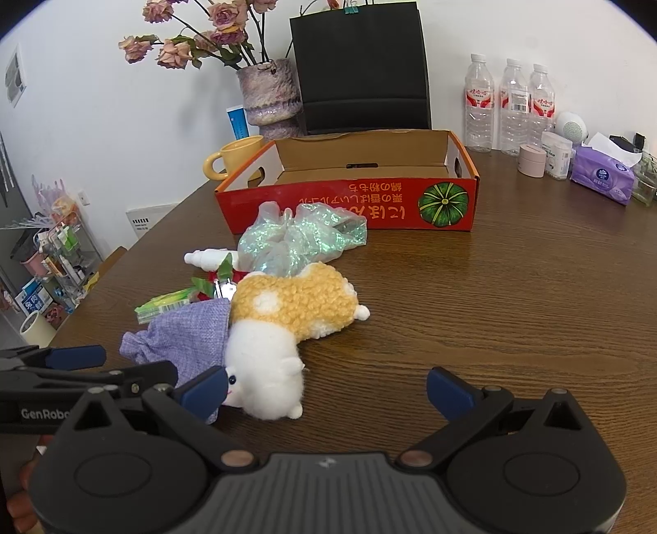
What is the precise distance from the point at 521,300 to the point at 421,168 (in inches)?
13.20

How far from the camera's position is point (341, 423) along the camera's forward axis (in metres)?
0.200

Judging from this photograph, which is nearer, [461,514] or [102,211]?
[461,514]

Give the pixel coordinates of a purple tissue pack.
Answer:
(602, 175)

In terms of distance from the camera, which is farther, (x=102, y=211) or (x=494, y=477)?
(x=102, y=211)

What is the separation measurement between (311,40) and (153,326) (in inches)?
22.51

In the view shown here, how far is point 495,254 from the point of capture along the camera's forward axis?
12.00 inches

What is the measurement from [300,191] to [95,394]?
321mm

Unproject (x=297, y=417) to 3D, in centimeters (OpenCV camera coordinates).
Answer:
(-2.2, 8.6, 20.5)

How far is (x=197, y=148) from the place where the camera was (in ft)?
2.705

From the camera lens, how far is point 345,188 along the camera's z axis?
333 mm

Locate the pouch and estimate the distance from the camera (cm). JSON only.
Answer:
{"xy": [181, 341], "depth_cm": 23.6}

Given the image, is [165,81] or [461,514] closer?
[461,514]

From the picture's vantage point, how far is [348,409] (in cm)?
20.8

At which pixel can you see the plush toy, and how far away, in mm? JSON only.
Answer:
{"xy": [288, 321], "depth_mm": 221}

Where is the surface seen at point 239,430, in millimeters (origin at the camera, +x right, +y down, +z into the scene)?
(-67, 100, 206)

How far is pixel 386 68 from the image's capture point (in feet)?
1.431

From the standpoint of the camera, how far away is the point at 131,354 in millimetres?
248

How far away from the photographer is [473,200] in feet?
1.007

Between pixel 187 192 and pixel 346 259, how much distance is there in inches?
34.84
